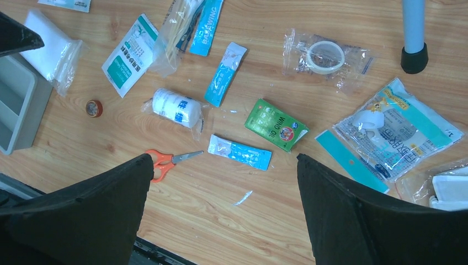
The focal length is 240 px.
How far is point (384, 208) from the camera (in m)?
0.061
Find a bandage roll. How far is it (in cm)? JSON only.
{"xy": [176, 107], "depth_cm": 27.3}
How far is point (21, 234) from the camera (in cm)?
5.8
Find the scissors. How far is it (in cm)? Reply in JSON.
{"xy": [173, 159], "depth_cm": 31.3}
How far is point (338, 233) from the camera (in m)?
0.088
